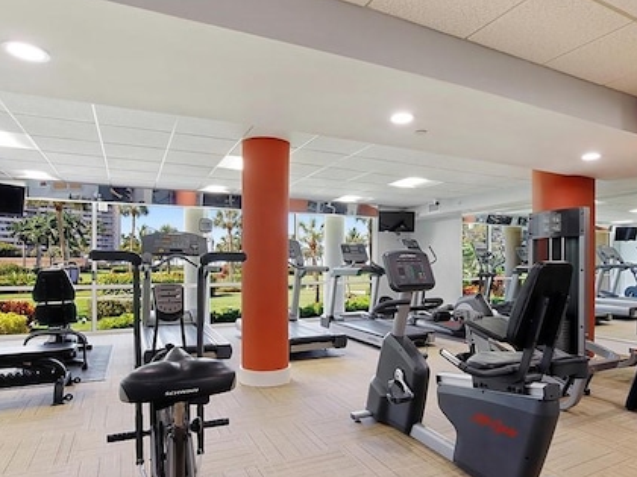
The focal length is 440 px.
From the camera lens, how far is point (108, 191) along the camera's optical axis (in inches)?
318

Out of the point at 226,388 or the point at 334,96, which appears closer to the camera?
the point at 226,388

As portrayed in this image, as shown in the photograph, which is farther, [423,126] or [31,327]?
[31,327]

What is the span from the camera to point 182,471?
1682mm

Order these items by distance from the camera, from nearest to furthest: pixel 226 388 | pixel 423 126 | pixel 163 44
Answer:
pixel 226 388
pixel 163 44
pixel 423 126

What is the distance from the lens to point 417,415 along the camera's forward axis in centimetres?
313

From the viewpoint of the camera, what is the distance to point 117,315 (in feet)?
28.2

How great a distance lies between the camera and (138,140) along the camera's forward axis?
17.2 ft

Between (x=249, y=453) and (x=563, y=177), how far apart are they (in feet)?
16.3

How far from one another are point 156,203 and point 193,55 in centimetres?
617

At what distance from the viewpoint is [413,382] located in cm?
309

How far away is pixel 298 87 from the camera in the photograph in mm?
2974

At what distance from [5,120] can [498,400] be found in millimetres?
5070

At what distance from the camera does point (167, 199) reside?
8360 millimetres

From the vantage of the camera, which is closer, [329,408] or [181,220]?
[329,408]

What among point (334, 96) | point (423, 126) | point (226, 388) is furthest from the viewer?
point (423, 126)

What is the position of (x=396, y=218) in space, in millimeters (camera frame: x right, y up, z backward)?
(1841, 438, -10307)

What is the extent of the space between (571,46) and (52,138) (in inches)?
203

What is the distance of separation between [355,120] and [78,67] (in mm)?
1905

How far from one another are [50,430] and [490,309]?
192 inches

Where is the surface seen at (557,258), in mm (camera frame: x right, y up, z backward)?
(2550, -216, -4598)

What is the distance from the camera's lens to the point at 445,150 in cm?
451

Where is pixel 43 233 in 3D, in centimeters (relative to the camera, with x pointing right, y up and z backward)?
(-483, 5, -807)
